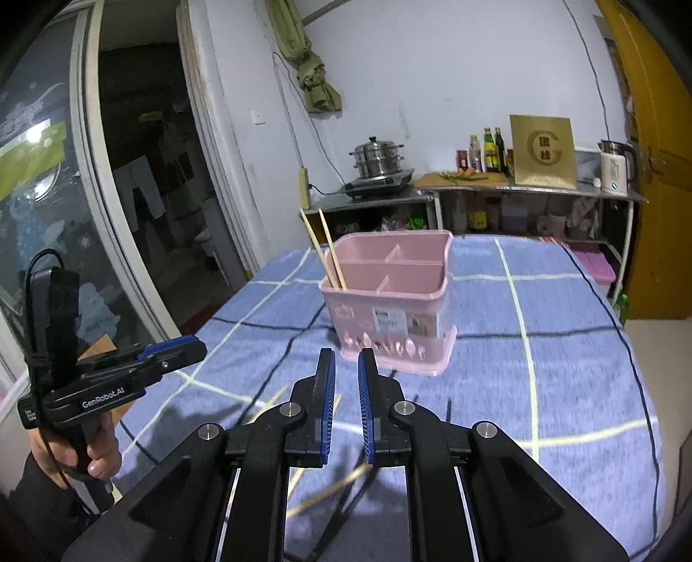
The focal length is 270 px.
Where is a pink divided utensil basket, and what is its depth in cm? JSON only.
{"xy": [395, 307], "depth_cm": 26.8}
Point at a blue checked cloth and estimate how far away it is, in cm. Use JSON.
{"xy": [539, 363], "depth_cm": 24.3}
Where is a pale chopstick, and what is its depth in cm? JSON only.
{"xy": [337, 266], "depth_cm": 33.2}
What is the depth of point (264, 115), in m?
1.13
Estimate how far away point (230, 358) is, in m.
0.41
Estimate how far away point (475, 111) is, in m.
1.11
